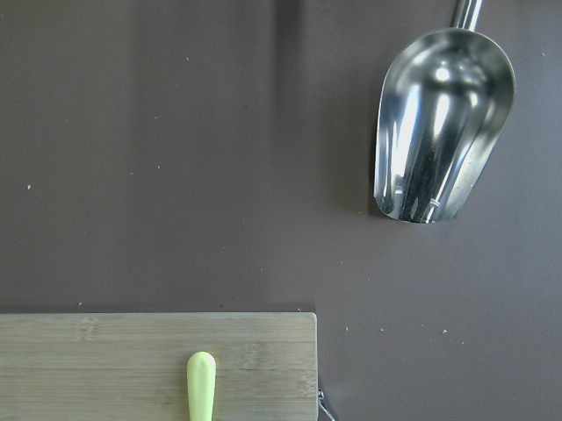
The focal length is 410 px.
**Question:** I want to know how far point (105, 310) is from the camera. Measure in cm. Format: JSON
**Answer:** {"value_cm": 34.5}

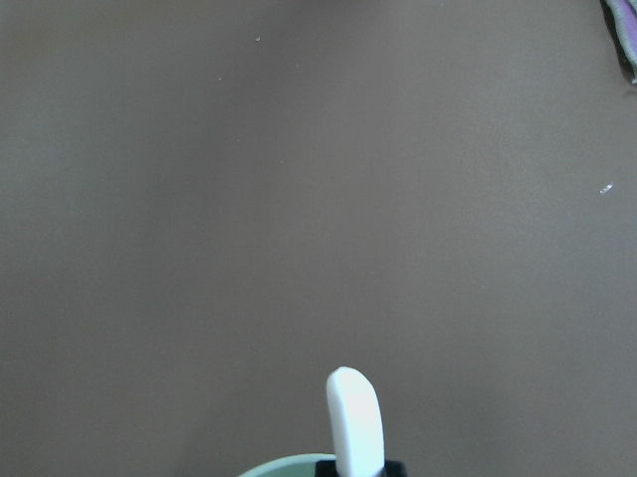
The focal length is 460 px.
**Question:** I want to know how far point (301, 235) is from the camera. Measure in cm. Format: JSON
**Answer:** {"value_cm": 28.8}

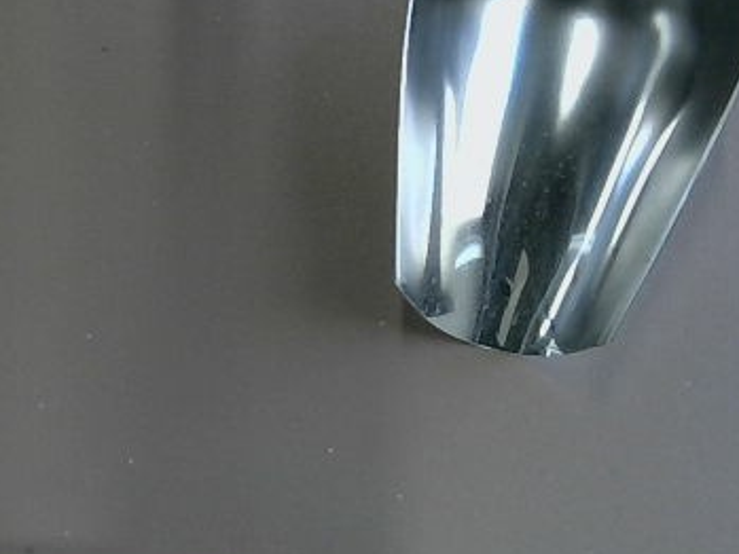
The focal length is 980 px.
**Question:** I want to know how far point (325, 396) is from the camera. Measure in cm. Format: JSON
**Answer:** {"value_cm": 31.9}

